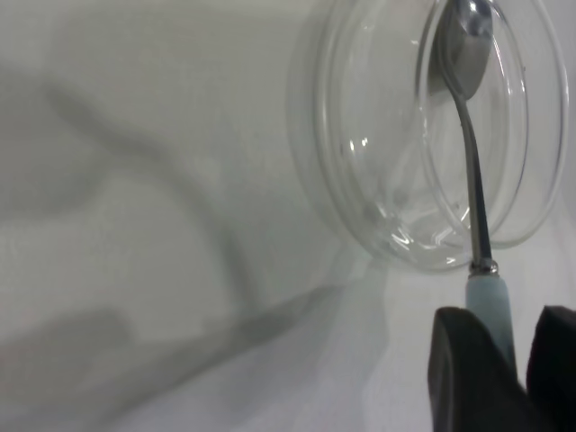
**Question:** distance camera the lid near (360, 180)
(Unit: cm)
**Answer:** 15.3

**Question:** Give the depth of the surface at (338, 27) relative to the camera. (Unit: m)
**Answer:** 0.147

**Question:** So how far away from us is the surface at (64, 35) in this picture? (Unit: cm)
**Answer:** 10.3

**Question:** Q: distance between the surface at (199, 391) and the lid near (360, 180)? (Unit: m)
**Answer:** 0.070

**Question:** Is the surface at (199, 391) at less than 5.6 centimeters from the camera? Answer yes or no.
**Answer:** No.

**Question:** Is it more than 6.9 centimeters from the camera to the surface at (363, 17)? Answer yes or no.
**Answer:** Yes.

